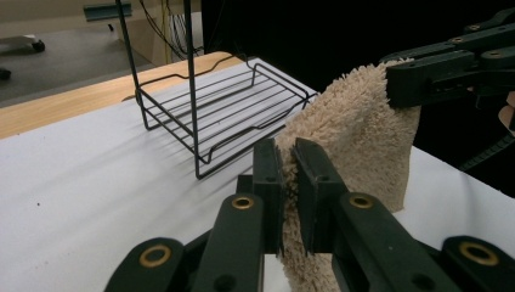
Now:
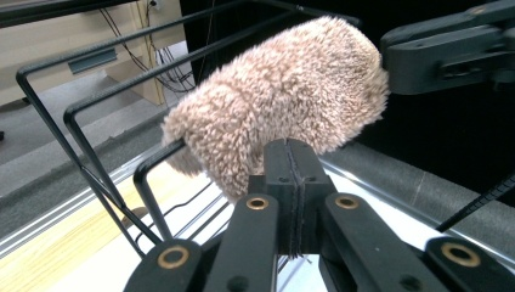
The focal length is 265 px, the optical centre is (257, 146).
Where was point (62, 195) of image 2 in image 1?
hidden
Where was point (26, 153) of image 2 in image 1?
[29, 94]
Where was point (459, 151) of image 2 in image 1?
[450, 143]
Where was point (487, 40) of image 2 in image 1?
moved
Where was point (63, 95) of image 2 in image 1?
[73, 49]
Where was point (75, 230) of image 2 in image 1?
[78, 100]
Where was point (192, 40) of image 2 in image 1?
[207, 8]
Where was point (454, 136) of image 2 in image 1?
[447, 127]
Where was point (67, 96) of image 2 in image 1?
[76, 51]
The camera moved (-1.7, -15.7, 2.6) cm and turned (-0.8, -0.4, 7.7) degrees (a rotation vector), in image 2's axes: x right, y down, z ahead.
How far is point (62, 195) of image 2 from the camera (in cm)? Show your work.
Same point in image 1: hidden, so can't triangulate
Depth: about 111.2 cm
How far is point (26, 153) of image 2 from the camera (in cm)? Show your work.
Same point in image 1: (29, 94)
Lens distortion: small
With the camera's turn undone = (29, 94) rotated by (0.8, 0.4, -7.7) degrees = (27, 121)
Parallax in y = 121 - 153 = -32 px
Pixels from centre = 121 - 146 = -25 px
Depth = (focal length * move down - pixels from centre * move ahead) / parallax = (265 * (-15.7) - (-25) * 2.6) / (-32) = (-4160.5 - (-65)) / (-32) = -4095.5 / (-32) = 128.0 cm
